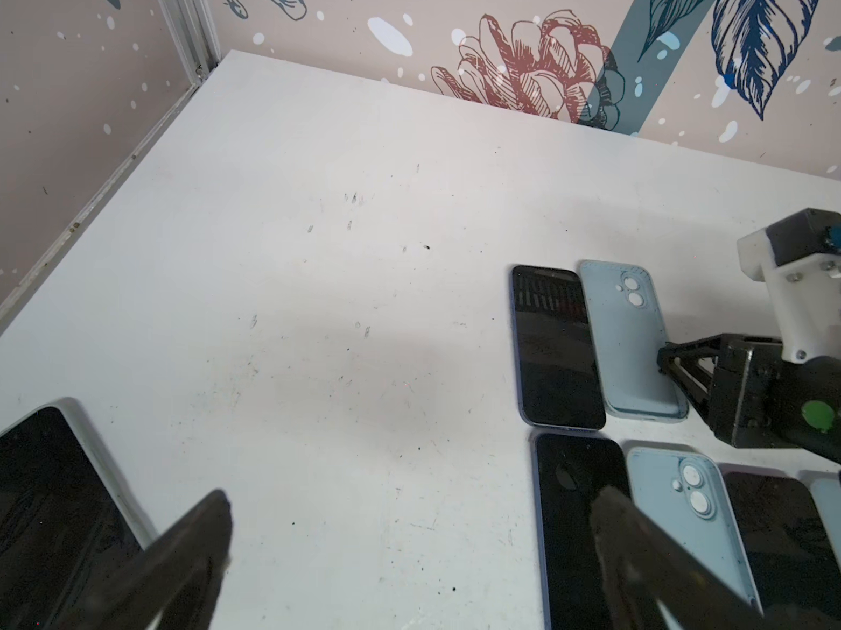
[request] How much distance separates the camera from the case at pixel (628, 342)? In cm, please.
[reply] approx. 34.5 centimeters
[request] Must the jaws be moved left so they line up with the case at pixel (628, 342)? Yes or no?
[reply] no
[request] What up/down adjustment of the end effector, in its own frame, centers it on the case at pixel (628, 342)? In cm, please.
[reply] down 10.2 centimeters
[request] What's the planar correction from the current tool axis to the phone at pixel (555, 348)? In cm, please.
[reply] right 13.4 centimeters, then down 9.5 centimeters
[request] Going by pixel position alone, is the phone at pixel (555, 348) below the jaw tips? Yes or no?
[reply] no
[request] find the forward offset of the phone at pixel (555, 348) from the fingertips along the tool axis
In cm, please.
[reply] approx. 21.0 centimeters
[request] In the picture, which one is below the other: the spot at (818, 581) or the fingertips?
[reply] the spot at (818, 581)
